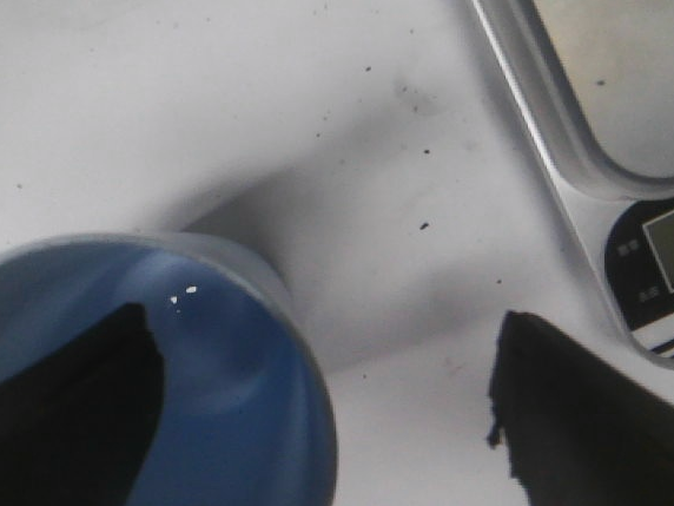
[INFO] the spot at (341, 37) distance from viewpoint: 17 cm
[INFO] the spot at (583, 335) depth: 18 cm
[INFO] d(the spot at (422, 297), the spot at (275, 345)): 5 cm
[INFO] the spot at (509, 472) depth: 19 cm
